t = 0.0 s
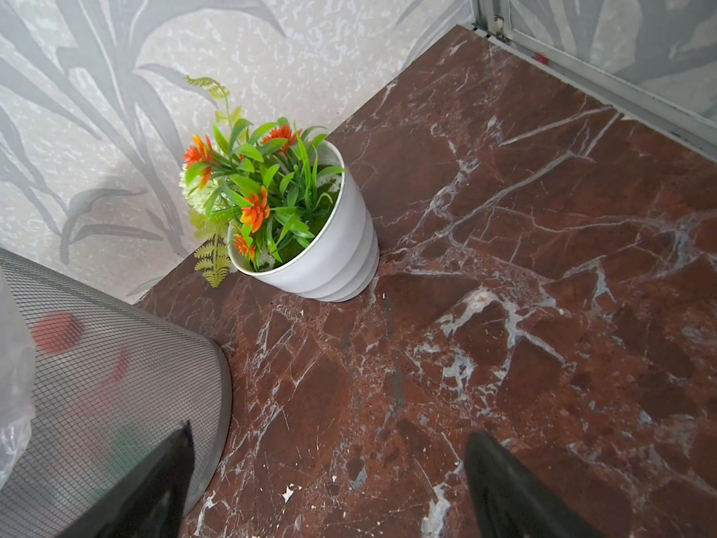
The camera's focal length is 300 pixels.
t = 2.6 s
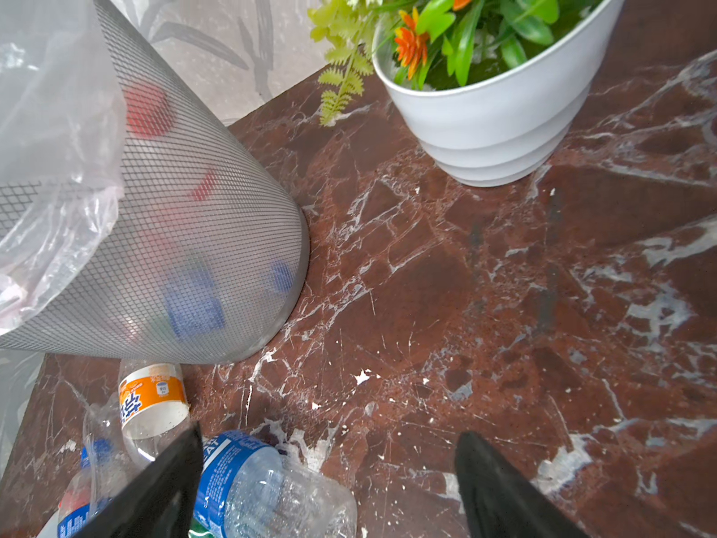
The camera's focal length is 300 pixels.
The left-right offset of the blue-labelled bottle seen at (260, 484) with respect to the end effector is 1.7 inches to the left.
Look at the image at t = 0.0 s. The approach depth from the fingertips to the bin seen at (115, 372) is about 5.5 inches.
